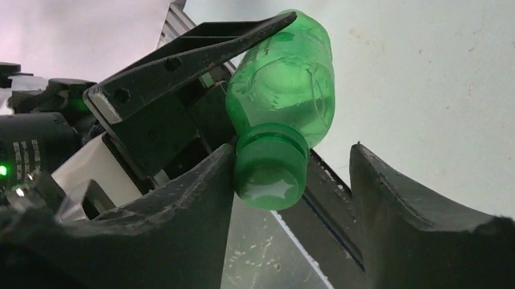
Reading the photo as a north-up map, which of the green bottle @ (280,93) or the green cap @ (273,150) would you reach first when walking in from its northern edge?
the green bottle
With y measured upward from the image's bottom edge, is the y of the green cap @ (273,150) greater than the y of the green bottle @ (280,93)?
no
